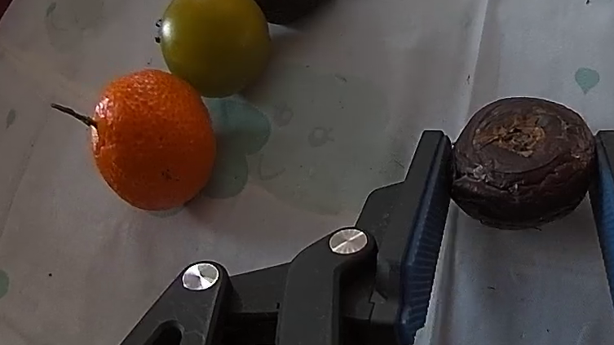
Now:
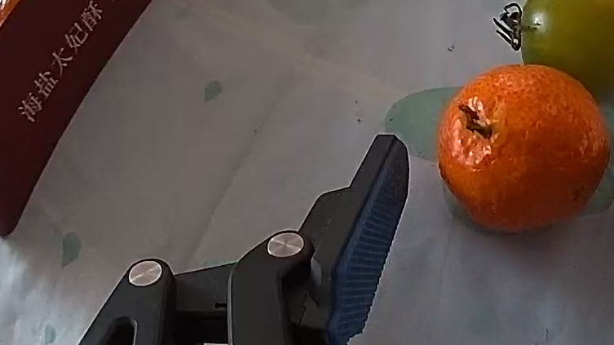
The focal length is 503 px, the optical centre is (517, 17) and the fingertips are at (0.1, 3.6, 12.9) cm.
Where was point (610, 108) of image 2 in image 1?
[248, 102]
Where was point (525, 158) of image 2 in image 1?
[115, 145]
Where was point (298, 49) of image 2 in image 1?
[59, 75]
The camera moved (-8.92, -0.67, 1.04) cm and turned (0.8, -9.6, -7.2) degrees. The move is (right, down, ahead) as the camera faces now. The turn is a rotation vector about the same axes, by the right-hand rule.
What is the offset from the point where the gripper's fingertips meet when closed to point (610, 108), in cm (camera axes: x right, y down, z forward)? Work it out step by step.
Same point in image 1: (248, 102)
Lens distortion: too large to triangulate
Depth ≈ 14.3 cm
Right of the camera = (x − centre x) × depth ÷ focal length = (610 − 517) × 14.3 ÷ 503 = 2.6 cm
Down from the camera = (y − centre y) × depth ÷ focal length = (108 − 17) × 14.3 ÷ 503 = 2.6 cm
Offset = (right, down, depth) − fingertips = (2.6, 2.6, 14.3) − (0.1, 3.6, 12.9) = (2.5, -1.0, 1.4) cm
Between the fingers? no
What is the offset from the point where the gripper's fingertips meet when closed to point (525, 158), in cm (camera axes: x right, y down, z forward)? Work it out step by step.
Same point in image 1: (115, 145)
Lens distortion: too large to triangulate
Depth ≈ 9.9 cm
Right of the camera = (x − centre x) × depth ÷ focal length = (525 − 517) × 9.9 ÷ 503 = 0.2 cm
Down from the camera = (y − centre y) × depth ÷ focal length = (158 − 17) × 9.9 ÷ 503 = 2.8 cm
Offset = (right, down, depth) − fingertips = (0.2, 2.8, 9.9) − (0.1, 3.6, 12.9) = (0.1, -0.8, -3.0) cm
Between the fingers? maybe
